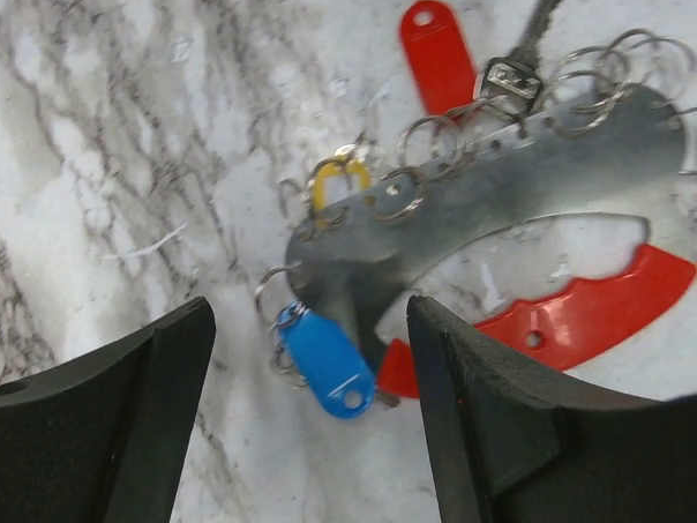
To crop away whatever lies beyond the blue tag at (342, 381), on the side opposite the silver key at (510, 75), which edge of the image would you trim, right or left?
left

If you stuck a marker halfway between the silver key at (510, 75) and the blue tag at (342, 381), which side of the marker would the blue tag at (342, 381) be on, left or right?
left

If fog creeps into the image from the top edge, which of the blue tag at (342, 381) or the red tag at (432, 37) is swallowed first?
the red tag

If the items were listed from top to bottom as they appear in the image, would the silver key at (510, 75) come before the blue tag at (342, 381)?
yes

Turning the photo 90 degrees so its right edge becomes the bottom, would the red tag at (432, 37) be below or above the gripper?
below

